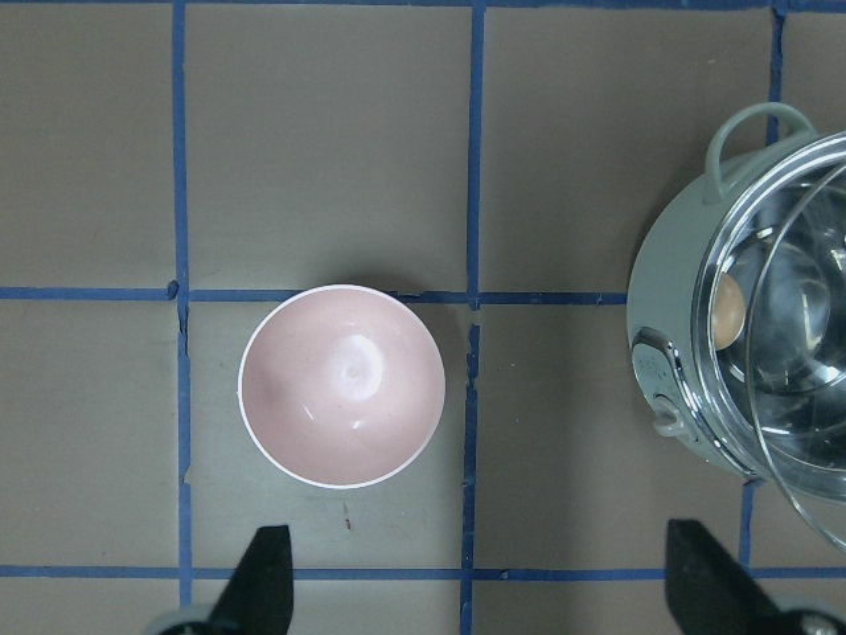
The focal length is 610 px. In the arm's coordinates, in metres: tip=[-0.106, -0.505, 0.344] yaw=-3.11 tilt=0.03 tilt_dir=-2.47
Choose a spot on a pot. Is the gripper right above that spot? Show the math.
Pot: pixel (735, 316)
Where the gripper would land: (434, 361)
Gap right in the picture ≈ 0.215 m
Gap up in the picture ≈ 0.034 m
Picture right, in the arm's axes = (cos(yaw), sin(yaw)) = (cos(-3.11), sin(-3.11)) = (-1.000, -0.032)
Picture up, in the arm's axes = (-sin(yaw), cos(yaw)) = (0.032, -1.000)
Move = gap right × picture right + gap up × picture up = 0.215 × (-1.000, -0.032) + 0.034 × (0.032, -1.000) = (-0.214, -0.041) m
Target = tip + move = (-0.106, -0.505) + (-0.214, -0.041) = (-0.320, -0.546) m
Length of the move = √((-0.214)² + (-0.041)²) = 0.218 m
Lined up (within 0.02 m)? 0.218 ≥ 0.02, so no
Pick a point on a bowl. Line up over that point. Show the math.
Bowl: pixel (341, 382)
Where the gripper would land: (434, 361)
Gap right in the picture ≈ -0.074 m
Gap up in the picture ≈ -0.024 m
Picture right, in the arm's axes = (cos(yaw), sin(yaw)) = (cos(-3.11), sin(-3.11)) = (-1.000, -0.032)
Picture up, in the arm's axes = (-sin(yaw), cos(yaw)) = (0.032, -1.000)
Move = gap right × picture right + gap up × picture up = -0.074 × (-1.000, -0.032) + (-0.024) × (0.032, -1.000) = (0.073, 0.026) m
Target = tip + move = (-0.106, -0.505) + (0.073, 0.026) = (-0.033, -0.479) m
Length of the move = √(0.073² + 0.026²) = 0.077 m
Lined up already (within 0.02 m)? 0.077 ≥ 0.02, so no
